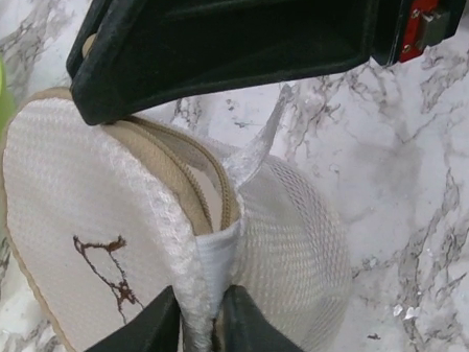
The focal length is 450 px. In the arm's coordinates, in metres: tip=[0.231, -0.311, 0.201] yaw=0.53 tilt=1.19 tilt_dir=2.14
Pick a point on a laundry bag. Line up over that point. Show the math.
Laundry bag: at (146, 209)
Going straight down, the gripper lands at: (201, 294)
Error right in the picture ≈ -0.012 m
Error up in the picture ≈ 0.020 m
Picture right, in the arm's axes = (cos(yaw), sin(yaw)) = (cos(0.53), sin(0.53)) = (0.863, 0.506)
Picture up, in the arm's axes = (-sin(yaw), cos(yaw)) = (-0.506, 0.863)
Move = error right · picture right + error up · picture up = -0.012 · (0.863, 0.506) + 0.020 · (-0.506, 0.863) = (-0.020, 0.011) m
New position = tip + move = (0.231, -0.311) + (-0.020, 0.011) = (0.211, -0.300) m
Distance to move = √((-0.020)² + 0.011²) = 0.023 m
Already lined up (within 0.02 m)? 0.023 ≥ 0.02, so no
